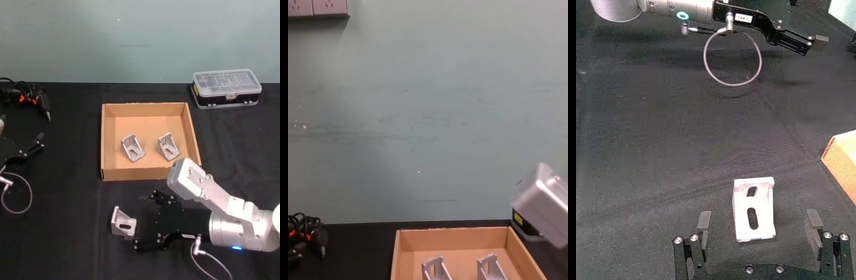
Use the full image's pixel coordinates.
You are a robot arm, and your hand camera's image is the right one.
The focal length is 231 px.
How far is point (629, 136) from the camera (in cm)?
26.9
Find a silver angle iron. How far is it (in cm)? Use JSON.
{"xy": [754, 208], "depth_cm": 22.0}
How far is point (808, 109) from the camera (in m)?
0.341
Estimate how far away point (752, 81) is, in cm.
37.1
